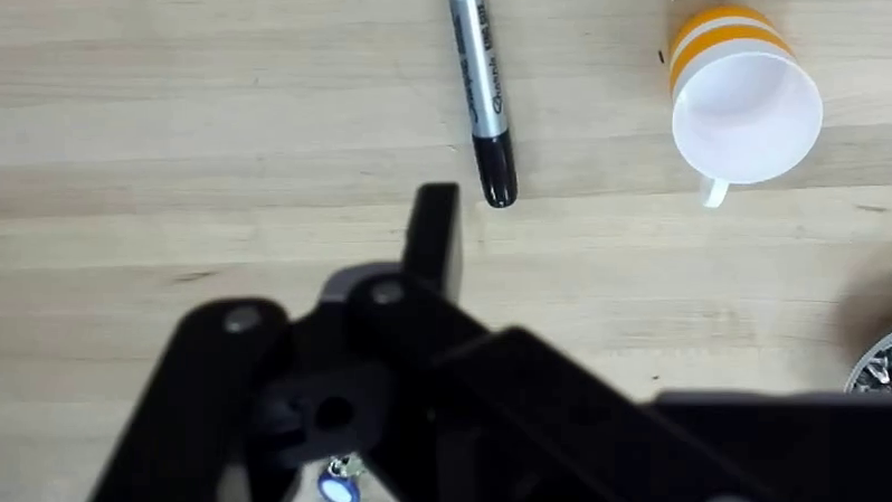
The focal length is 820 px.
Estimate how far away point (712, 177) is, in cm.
41.8
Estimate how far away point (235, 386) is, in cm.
9.4
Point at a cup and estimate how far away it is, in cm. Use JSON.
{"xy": [741, 85], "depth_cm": 40.2}
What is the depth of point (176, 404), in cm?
9.1
